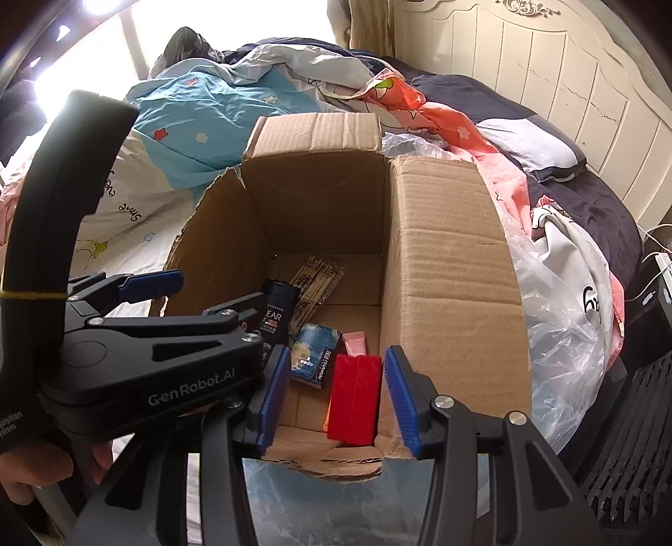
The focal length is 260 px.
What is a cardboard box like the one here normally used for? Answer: It is normally used for packing, storing or shipping things.
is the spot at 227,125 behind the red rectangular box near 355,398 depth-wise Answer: Yes
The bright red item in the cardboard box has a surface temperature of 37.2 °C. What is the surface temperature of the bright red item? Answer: 37.2 °C
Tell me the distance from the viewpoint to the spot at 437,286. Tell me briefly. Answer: The camera is 14.0 cm from the spot at 437,286.
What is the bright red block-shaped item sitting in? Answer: An open cardboard box
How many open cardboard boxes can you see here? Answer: There is one open cardboard box.
